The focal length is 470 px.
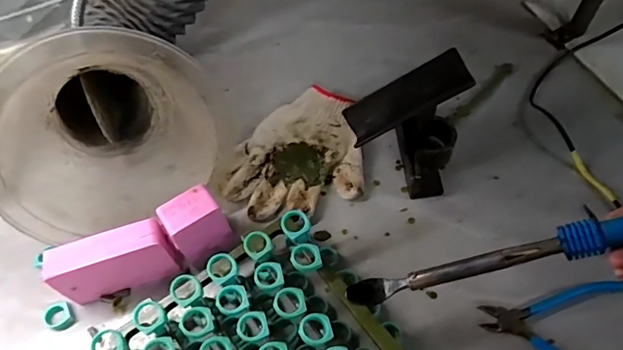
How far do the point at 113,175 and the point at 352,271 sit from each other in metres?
0.28

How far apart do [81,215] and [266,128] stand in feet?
0.75

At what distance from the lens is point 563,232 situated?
0.33 metres

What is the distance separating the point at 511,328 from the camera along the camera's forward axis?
16.88 inches

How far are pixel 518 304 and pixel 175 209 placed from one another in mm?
343

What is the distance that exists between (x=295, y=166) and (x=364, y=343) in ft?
0.72

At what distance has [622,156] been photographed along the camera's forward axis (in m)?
0.55

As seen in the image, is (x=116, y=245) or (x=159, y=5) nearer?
(x=116, y=245)

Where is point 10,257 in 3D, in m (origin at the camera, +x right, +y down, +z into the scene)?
(-0.331, 0.092, 0.529)

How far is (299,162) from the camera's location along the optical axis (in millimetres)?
559

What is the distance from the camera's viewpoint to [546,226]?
0.50 m

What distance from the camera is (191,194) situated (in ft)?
1.54

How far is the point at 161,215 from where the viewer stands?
0.46 metres

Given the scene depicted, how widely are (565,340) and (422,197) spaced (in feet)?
0.66

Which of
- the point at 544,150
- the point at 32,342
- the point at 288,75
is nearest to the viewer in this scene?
the point at 32,342

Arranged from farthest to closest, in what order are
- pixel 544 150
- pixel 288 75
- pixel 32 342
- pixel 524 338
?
1. pixel 288 75
2. pixel 544 150
3. pixel 32 342
4. pixel 524 338

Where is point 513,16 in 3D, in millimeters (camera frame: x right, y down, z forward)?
(304, -237, 715)

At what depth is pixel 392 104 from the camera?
51.4cm

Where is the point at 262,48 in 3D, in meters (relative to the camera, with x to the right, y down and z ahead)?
(-0.071, -0.184, 0.705)

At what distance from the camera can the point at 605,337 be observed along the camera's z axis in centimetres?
40.5

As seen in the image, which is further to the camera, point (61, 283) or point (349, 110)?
point (349, 110)

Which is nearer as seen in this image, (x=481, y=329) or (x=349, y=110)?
(x=481, y=329)

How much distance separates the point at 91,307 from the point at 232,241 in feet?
0.51
